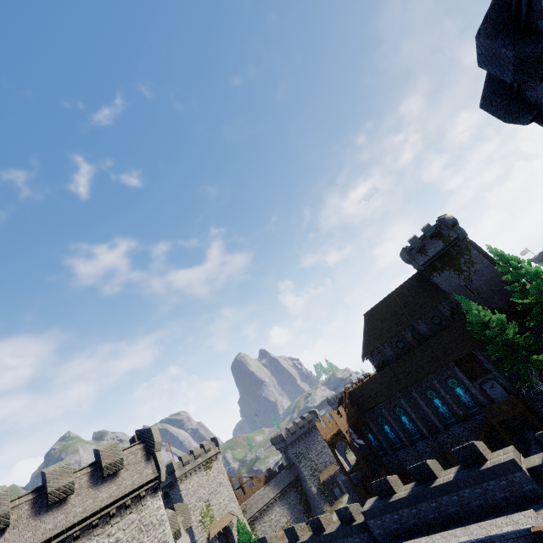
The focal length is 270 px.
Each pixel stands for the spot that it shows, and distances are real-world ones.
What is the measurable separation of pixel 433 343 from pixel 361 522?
2388 cm

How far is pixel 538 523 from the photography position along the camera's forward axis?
405 inches

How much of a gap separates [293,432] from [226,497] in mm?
19509

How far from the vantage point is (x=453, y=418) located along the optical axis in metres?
32.6

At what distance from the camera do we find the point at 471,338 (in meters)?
31.8

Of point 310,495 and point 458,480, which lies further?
point 310,495

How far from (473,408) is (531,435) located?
506cm

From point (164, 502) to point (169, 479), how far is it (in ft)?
19.2

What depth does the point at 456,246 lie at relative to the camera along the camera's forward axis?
116 feet

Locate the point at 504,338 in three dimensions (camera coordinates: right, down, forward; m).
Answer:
(22.42, 6.41, 26.14)

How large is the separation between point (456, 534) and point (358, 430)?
3048 centimetres

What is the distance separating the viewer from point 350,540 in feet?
60.4

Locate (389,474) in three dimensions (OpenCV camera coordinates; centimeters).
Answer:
(1475, 2533, 3384)

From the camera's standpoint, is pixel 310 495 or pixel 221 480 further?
pixel 310 495

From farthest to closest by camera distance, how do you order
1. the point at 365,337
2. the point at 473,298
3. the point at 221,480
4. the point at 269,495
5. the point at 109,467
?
the point at 269,495, the point at 221,480, the point at 365,337, the point at 473,298, the point at 109,467

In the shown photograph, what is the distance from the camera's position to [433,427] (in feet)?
111

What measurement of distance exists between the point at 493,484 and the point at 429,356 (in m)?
23.0

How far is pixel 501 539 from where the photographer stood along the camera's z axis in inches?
419

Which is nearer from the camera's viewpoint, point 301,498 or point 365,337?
point 365,337

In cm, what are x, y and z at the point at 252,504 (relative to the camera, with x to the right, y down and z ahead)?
(-388, 4731, 5516)

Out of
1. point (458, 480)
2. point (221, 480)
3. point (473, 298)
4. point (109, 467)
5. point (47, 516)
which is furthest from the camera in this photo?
point (221, 480)

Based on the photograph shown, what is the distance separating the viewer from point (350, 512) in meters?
18.8

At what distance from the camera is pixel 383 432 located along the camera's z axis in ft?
123
